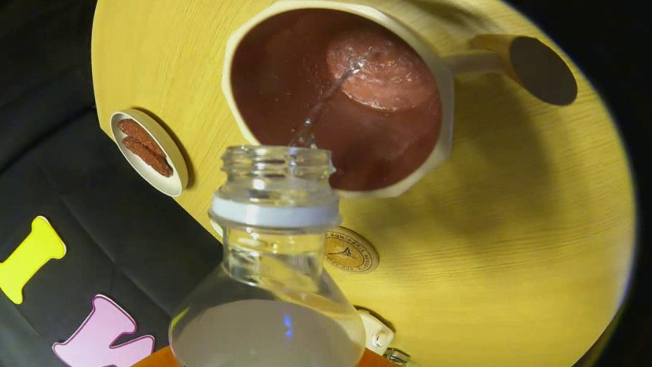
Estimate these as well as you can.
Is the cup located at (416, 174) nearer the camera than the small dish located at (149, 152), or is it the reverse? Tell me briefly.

The cup is closer.

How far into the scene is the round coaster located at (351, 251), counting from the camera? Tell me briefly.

Its depth is about 33.3cm.

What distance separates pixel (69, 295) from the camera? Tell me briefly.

Looks like 35.2cm.

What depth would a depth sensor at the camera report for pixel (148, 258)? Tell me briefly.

Maybe 53.4cm.

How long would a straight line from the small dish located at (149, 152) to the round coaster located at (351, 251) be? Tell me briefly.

That's roughly 38.7cm.

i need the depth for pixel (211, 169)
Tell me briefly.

The depth is 37.8cm.

